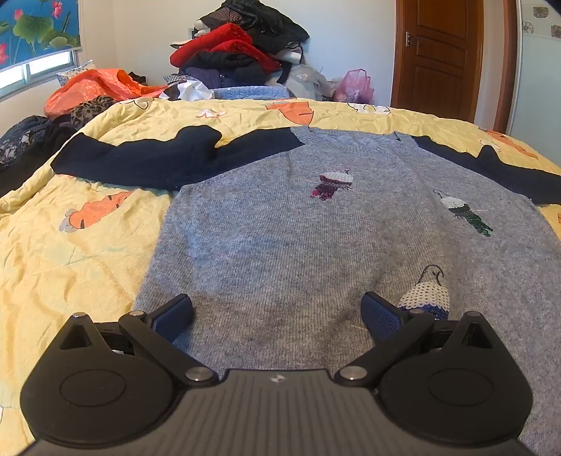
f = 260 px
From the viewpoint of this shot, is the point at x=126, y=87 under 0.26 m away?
No.
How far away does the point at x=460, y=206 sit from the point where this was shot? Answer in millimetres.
Approximately 225 mm.
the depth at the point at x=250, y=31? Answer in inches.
Approximately 53.2 in.
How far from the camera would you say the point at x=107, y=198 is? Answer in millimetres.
Approximately 246 mm.
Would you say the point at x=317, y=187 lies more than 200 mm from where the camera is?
Yes.
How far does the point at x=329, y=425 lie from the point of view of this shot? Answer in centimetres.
Approximately 4.2 cm.
